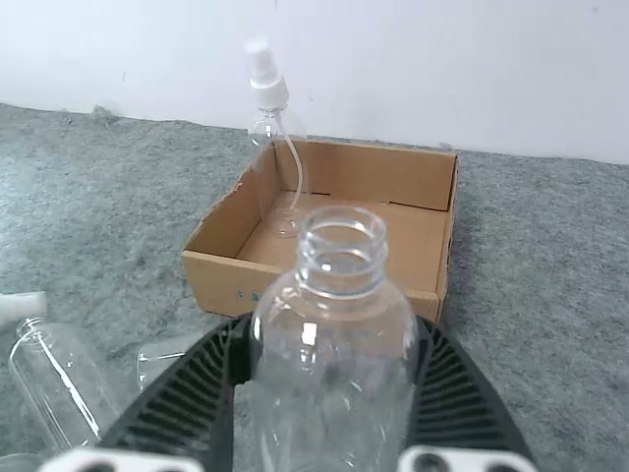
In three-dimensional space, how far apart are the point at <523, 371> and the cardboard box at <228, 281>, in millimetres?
188 millimeters
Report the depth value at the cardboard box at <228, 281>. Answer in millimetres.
273 millimeters
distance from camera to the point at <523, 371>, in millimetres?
270 millimeters
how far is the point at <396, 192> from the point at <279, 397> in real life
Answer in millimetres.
285 millimeters
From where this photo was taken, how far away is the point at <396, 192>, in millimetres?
380 millimeters
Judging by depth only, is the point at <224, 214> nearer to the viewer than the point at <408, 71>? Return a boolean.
True
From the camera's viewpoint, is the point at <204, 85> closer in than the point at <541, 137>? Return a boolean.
False
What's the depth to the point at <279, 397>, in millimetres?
117 millimeters
